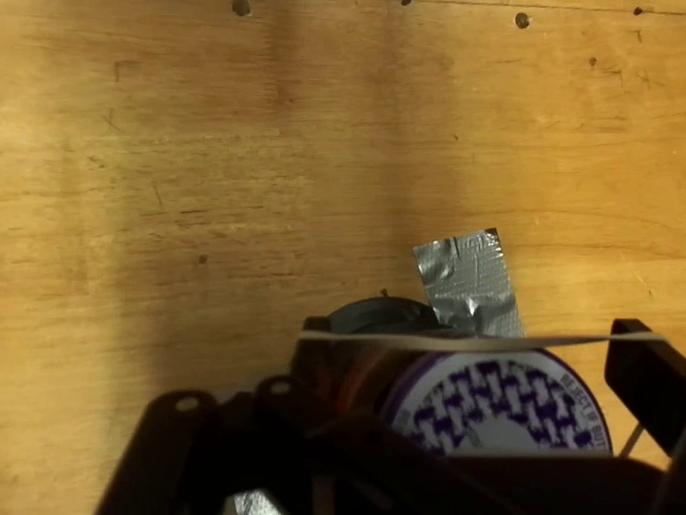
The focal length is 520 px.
> What's the distance from my viewpoint to pixel (379,489)? Reply in plain English.
Maybe 79 mm.
> Now determine: pixel (622,275) or pixel (58,468), which is farther from the camera? Reply in plain English.
Pixel (622,275) is the more distant one.
> Find the depth of pixel (506,382). Reply in plain English.
That's 147 mm.
> Estimate how far from the lens pixel (37,345) is. Reply in plain English.
Somewhere near 246 mm.
> Compute the depth of pixel (254,137) in camera coordinates. Reply in plain English.
Somewhere near 267 mm.
> Depth estimate for pixel (45,142), please. Reply in plain English.
Its depth is about 254 mm.
